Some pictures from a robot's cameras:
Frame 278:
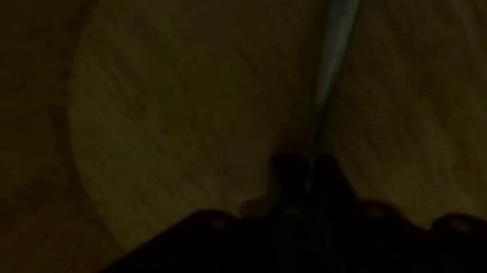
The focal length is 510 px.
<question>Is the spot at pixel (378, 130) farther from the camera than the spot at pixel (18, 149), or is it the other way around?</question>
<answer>spot at pixel (378, 130)</answer>
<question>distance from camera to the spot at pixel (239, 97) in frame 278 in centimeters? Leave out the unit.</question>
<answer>15.9</answer>
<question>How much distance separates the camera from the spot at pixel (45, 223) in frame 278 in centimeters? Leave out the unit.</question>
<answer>15.8</answer>
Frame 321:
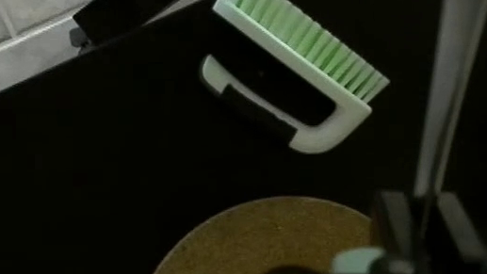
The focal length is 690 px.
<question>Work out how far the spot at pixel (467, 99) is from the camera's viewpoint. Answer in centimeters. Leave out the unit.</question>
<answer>41.8</answer>
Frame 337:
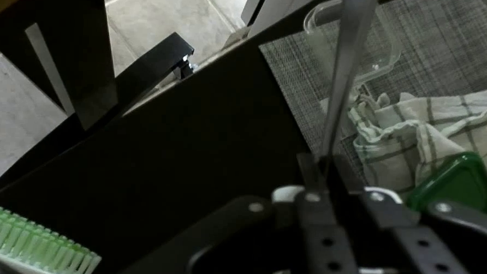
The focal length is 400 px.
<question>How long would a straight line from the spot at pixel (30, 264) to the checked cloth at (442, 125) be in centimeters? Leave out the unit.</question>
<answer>36.5</answer>
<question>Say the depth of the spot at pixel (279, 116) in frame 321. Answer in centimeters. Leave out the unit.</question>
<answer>38.6</answer>
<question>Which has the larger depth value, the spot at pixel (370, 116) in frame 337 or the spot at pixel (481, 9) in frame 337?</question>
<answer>spot at pixel (481, 9) in frame 337</answer>
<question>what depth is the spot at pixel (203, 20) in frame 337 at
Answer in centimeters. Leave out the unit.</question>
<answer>123.7</answer>
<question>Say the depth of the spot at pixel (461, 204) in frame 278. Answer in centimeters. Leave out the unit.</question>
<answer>17.6</answer>
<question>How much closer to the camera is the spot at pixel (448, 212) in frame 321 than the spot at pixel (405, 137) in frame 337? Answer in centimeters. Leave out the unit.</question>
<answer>21.1</answer>
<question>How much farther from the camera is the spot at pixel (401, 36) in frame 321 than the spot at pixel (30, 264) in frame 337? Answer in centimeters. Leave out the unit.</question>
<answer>14.0</answer>
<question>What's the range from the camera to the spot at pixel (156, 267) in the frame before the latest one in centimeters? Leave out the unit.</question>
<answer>40.1</answer>
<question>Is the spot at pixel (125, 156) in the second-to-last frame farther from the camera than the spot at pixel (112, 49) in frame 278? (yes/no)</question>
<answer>yes</answer>
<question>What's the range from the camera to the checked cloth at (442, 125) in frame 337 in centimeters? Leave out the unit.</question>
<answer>38.0</answer>
